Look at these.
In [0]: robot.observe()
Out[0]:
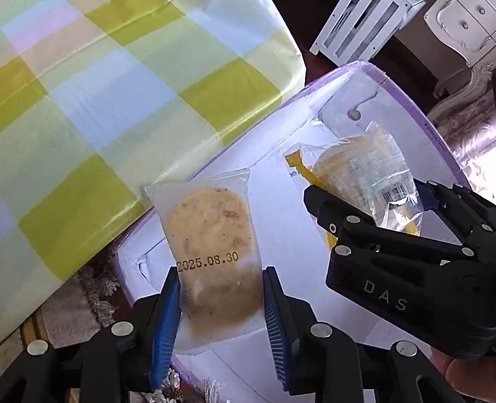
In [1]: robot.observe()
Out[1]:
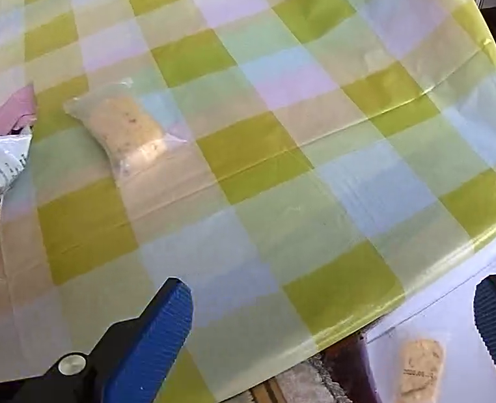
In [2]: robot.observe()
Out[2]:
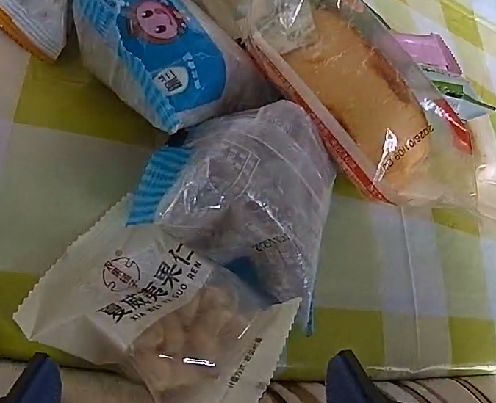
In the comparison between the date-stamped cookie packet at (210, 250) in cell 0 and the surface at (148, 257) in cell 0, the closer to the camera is the date-stamped cookie packet at (210, 250) in cell 0.
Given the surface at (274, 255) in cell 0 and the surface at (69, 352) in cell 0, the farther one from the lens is the surface at (274, 255) in cell 0.
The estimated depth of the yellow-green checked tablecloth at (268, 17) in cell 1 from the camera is 32 cm.
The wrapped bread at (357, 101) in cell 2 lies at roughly 17 cm from the camera.
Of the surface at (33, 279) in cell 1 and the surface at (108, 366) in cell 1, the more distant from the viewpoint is the surface at (33, 279) in cell 1.
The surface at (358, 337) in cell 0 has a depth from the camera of 28 cm.
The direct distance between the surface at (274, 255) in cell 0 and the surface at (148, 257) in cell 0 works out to 12 cm.
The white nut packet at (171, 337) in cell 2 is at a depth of 13 cm.
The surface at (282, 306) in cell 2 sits 15 cm from the camera.
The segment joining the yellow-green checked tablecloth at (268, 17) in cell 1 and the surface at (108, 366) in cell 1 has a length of 32 cm.
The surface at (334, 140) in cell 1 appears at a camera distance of 26 cm.
